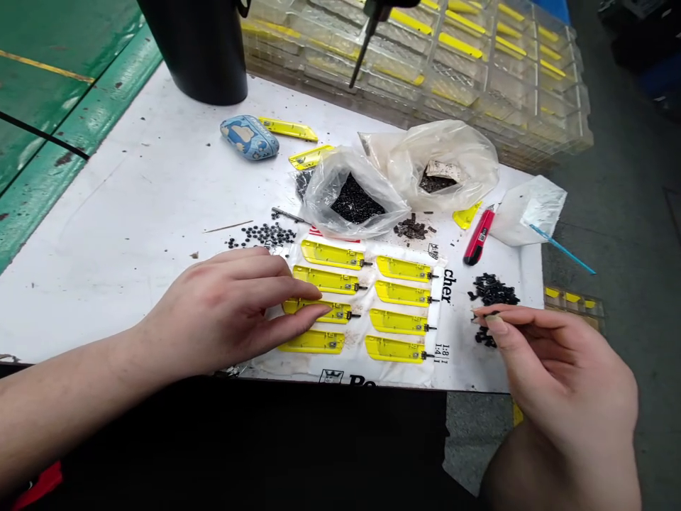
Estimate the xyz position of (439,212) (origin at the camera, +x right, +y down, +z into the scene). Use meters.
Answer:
(0.144, -0.082, 0.330)

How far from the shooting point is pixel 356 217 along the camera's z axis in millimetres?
281

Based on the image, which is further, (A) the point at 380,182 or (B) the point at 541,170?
(B) the point at 541,170

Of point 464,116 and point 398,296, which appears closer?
point 398,296

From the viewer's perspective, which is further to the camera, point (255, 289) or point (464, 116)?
point (464, 116)

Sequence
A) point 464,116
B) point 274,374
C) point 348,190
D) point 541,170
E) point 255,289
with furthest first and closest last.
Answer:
1. point 541,170
2. point 464,116
3. point 348,190
4. point 274,374
5. point 255,289

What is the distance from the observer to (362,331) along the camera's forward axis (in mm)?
247

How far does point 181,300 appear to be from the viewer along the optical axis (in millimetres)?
135

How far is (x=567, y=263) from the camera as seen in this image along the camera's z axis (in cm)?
170.8

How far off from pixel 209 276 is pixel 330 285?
0.443 ft

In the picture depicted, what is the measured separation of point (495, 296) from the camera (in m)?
0.313

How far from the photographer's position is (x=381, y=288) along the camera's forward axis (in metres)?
0.267

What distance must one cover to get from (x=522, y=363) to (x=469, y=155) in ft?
1.113

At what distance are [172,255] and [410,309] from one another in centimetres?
27.2

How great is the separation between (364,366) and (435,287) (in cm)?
15.1

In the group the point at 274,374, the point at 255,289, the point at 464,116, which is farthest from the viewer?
the point at 464,116

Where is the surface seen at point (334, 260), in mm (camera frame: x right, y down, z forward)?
(-7, 8, 261)

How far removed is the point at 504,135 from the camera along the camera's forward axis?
1.216 ft

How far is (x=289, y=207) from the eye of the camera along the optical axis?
0.862 feet

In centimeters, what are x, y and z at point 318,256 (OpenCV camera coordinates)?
(-2.6, 0.1, 25.6)

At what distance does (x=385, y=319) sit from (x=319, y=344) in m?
0.083

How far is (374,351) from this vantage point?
24.6 cm

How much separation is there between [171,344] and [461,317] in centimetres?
30.8
